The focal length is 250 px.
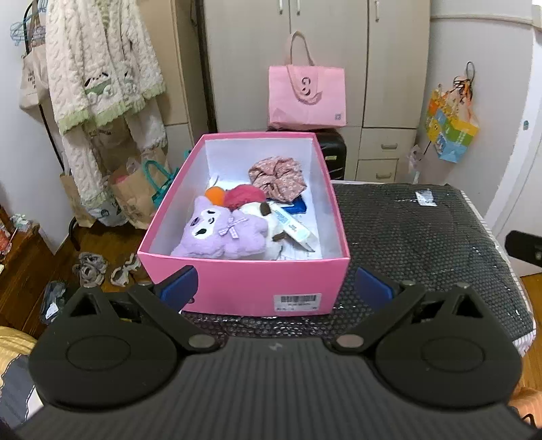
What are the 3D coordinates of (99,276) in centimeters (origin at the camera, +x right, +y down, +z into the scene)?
(-90.3, 34.8, 104.8)

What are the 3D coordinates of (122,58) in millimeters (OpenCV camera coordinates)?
(-624, -624, 767)

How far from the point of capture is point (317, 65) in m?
0.98

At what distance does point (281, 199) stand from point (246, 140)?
12.6 cm

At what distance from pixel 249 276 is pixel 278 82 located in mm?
921

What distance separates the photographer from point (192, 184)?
392mm

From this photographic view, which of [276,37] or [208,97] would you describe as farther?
[208,97]

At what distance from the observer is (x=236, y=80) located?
1.00 meters

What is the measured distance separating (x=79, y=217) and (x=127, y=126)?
0.62 m

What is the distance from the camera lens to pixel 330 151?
99.7 cm

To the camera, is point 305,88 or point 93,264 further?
point 93,264

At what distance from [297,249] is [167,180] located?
996mm

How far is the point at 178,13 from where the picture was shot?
87.7 cm

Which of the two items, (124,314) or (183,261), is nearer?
(124,314)

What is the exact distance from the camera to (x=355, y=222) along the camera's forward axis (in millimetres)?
417

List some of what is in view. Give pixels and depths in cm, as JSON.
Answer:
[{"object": "pink shoebox", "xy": [243, 283], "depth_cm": 23.7}, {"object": "crinkled fabric scrunchie", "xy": [275, 178], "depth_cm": 44.1}, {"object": "purple plush", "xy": [219, 231], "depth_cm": 27.9}]

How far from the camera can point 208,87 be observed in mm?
1086

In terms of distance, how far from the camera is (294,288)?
24.1 cm
